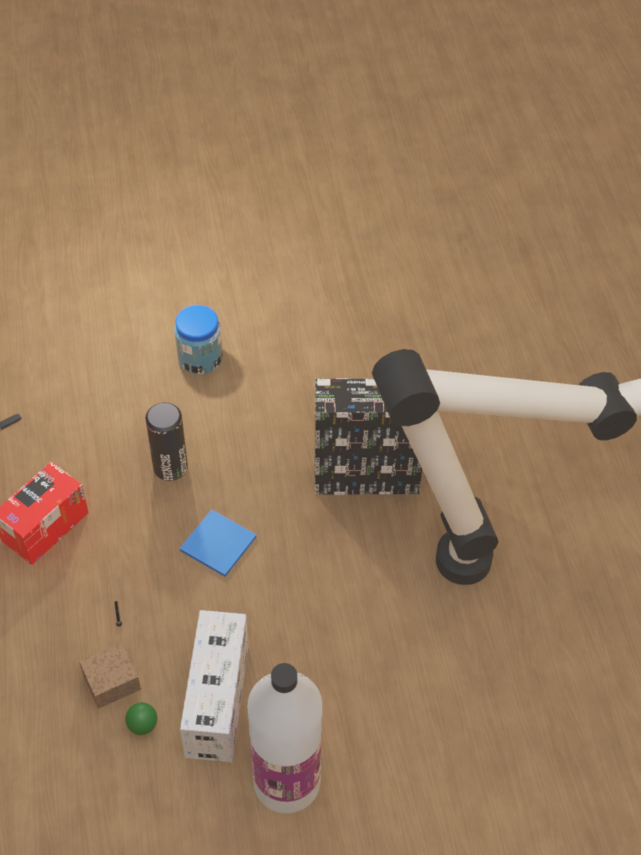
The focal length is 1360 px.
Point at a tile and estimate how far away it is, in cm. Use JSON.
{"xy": [218, 543], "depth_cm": 199.6}
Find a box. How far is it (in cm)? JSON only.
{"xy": [110, 675], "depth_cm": 183.2}
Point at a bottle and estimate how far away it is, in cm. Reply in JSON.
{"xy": [285, 739], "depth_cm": 157.6}
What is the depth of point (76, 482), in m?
1.973
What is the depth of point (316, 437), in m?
1.937
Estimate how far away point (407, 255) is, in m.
2.353
